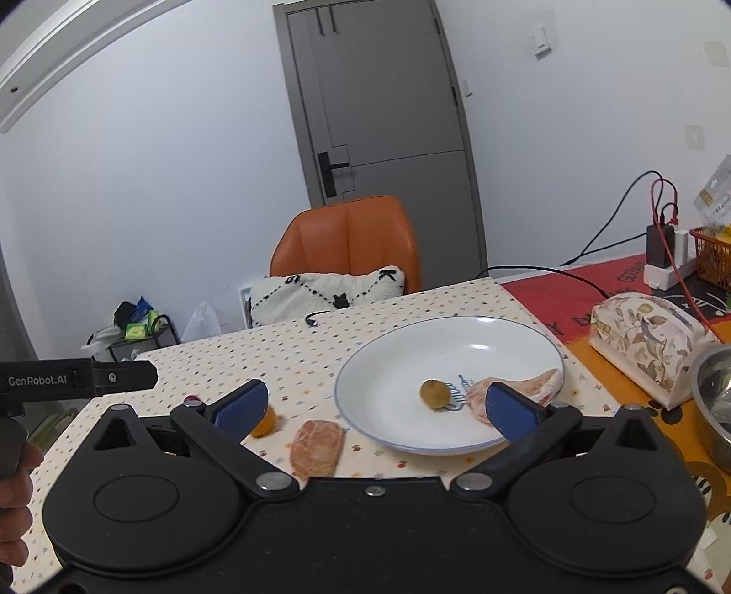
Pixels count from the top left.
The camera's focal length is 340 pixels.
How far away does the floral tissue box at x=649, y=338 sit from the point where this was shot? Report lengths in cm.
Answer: 23.5cm from the camera.
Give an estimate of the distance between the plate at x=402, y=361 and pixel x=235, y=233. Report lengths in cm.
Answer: Around 163.4cm, point to point.
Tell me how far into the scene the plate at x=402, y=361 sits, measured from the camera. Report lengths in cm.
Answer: Somewhere near 37.1cm.
